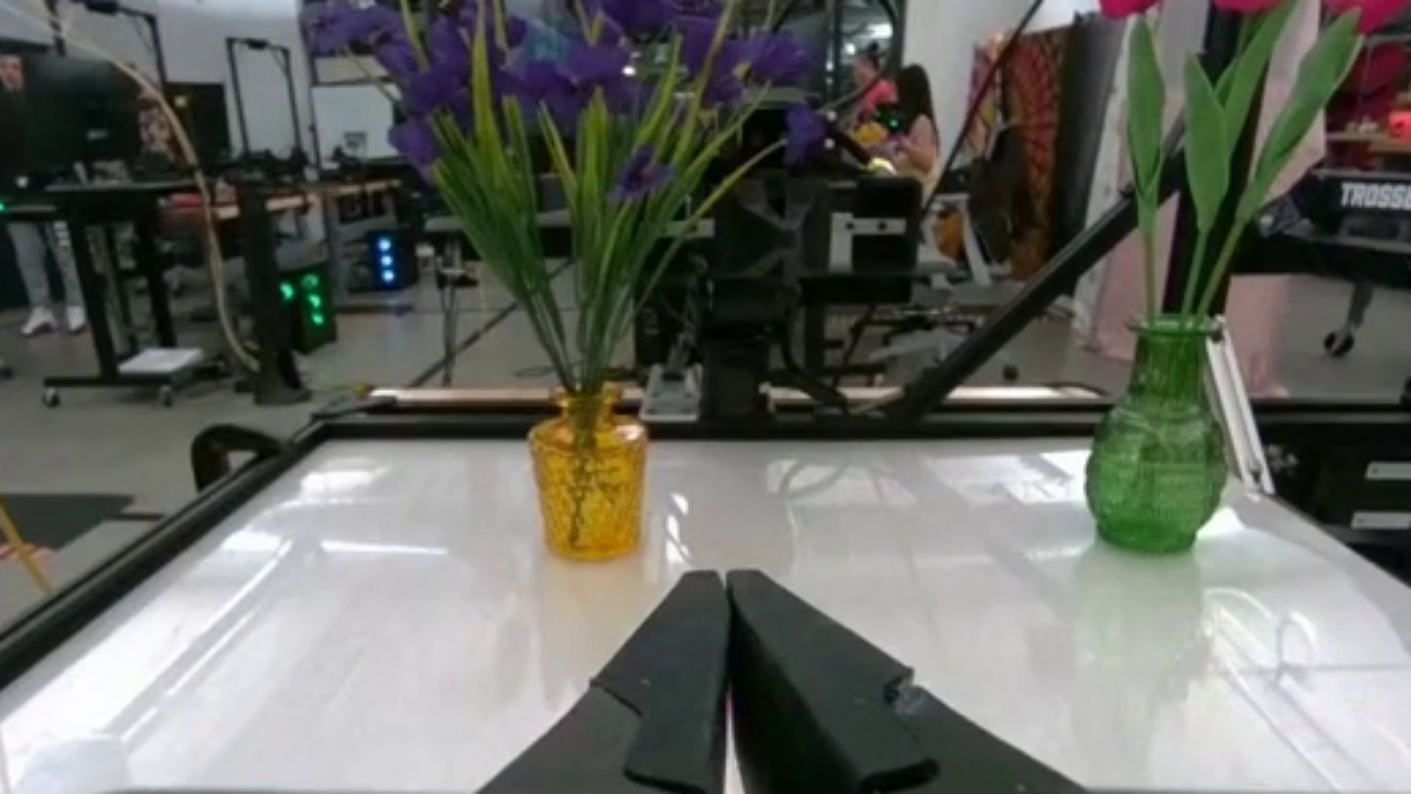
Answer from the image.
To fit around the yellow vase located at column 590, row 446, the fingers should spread 6.5 centimeters.
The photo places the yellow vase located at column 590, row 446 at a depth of 52.4 centimeters.
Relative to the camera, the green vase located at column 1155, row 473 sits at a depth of 50.6 centimeters.
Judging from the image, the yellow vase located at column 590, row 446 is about 9.9 centimeters long.
